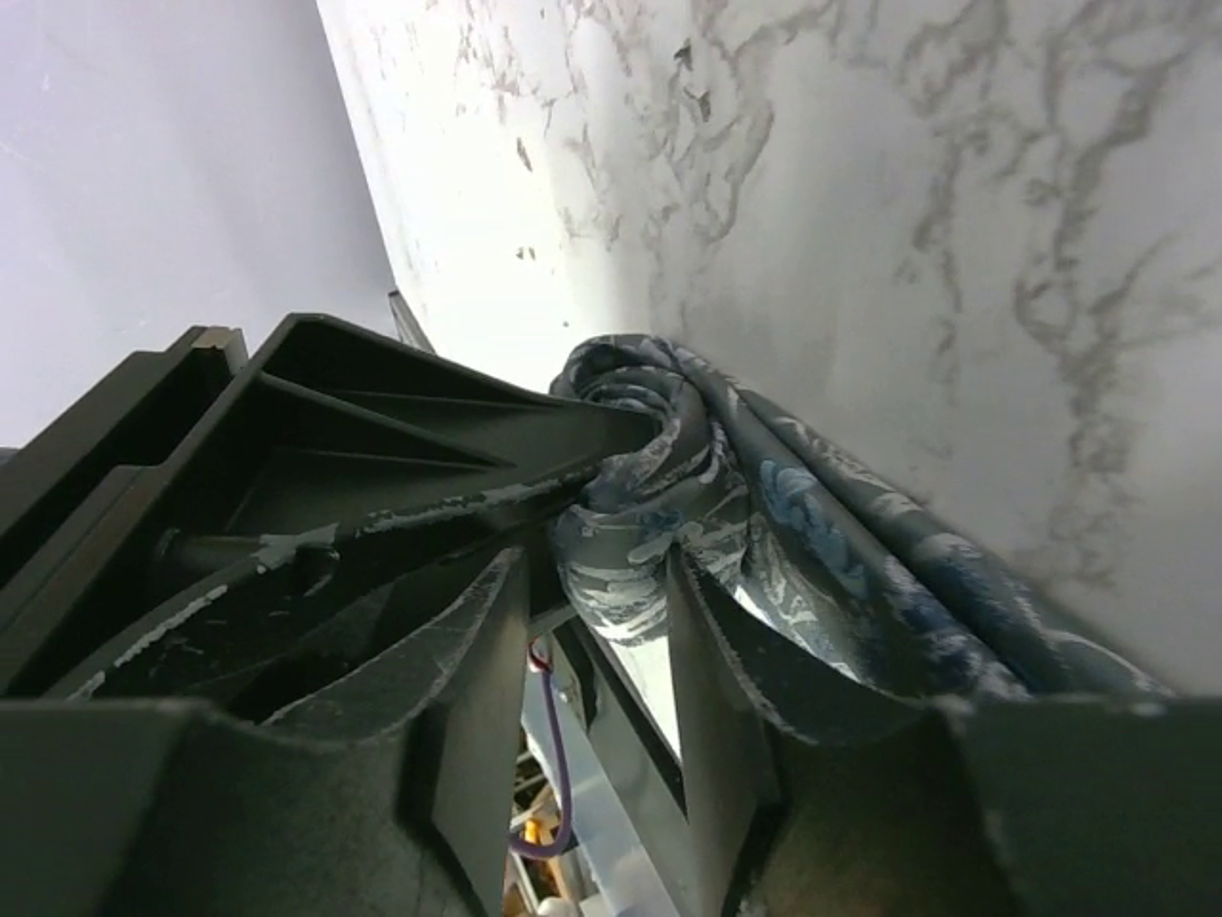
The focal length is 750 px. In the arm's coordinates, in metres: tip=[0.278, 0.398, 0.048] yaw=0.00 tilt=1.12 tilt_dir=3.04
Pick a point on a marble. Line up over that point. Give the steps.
Marble: at (930, 218)
Where the gripper would land: (753, 503)
Error right in the picture ≈ 0.025 m
Error up in the picture ≈ 0.077 m
Picture right, in the arm's axes = (cos(yaw), sin(yaw)) = (cos(0.00), sin(0.00)) = (1.000, 0.000)
Picture up, in the arm's axes = (-sin(yaw), cos(yaw)) = (0.000, 1.000)
Move = error right · picture right + error up · picture up = 0.025 · (1.000, 0.000) + 0.077 · (0.000, 1.000) = (0.025, 0.077) m
Goal = tip + move = (0.278, 0.398) + (0.025, 0.077) = (0.303, 0.475) m
Length of the move = √(0.025² + 0.077²) = 0.081 m
Lined up before the move (within 0.02 m)? 0.081 ≥ 0.02, so no
